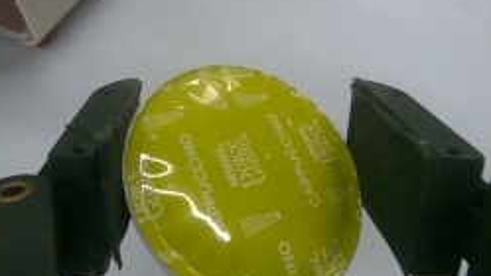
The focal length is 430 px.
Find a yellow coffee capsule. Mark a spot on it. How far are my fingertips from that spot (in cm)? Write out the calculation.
Where the fingertips would meet: at (240, 105), depth ≈ 11.2 cm
Yellow coffee capsule: at (243, 196), depth ≈ 8.5 cm
Forward = object depth - fingertip depth = 8.5 - 11.2 = -2.7 cm
Right of the fingertips ≈ -0.1 cm
Down from the fingertips ≈ 1.6 cm
Straight-line distance = sqrt(forward^2 + right^2 + down^2) = sqrt((-2.7)^2 + (-0.1)^2 + 1.6^2) = 3.1 cm
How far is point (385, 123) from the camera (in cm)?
8.4
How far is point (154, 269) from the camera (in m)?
0.17
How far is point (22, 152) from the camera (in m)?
0.19
